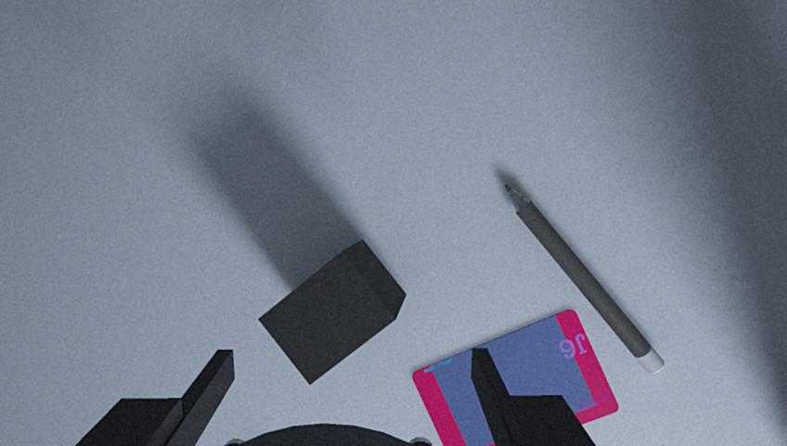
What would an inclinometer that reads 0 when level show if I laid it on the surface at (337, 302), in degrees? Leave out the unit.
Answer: 0
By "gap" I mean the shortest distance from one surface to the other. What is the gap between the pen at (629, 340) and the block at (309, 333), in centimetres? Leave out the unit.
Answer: 6.5
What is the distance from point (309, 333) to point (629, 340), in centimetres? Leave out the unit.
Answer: 14.3
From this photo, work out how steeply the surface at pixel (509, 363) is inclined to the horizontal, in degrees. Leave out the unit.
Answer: 0
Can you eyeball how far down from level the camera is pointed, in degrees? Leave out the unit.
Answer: 82
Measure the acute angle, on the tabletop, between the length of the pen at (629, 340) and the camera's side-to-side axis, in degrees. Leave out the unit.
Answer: 50
